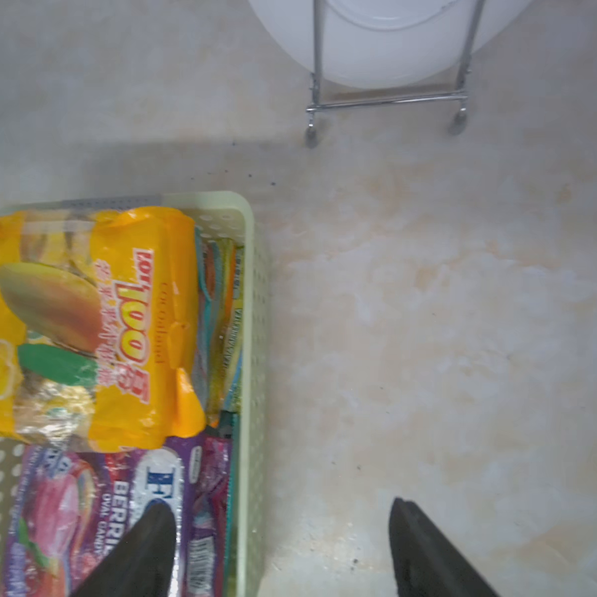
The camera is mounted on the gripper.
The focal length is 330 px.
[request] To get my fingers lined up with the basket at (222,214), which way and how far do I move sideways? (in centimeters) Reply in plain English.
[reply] Lining my fingers up with the basket at (222,214) takes a sideways move of 4.4cm to the left.
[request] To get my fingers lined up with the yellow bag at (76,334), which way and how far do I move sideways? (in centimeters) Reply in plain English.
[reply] Lining my fingers up with the yellow bag at (76,334) takes a sideways move of 12.7cm to the left.
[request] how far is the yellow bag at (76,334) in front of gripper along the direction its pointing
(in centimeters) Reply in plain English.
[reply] Ignoring sideways offset, the yellow bag at (76,334) is ahead of the fingertips along the gripper's axis by 11.3cm.
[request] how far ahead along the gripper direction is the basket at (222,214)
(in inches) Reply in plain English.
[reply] Projected onto the approach axis, the distance from the fingertips to the basket at (222,214) comes to 6.7in.
